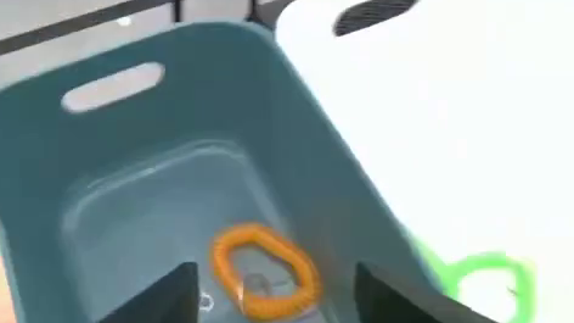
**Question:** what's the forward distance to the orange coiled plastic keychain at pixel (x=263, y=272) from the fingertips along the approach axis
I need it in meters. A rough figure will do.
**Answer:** 0.08 m

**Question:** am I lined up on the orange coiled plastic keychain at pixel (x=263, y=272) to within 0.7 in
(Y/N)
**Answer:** N

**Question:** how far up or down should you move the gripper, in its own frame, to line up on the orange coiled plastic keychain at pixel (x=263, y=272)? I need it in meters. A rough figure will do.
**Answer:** 0.05 m down

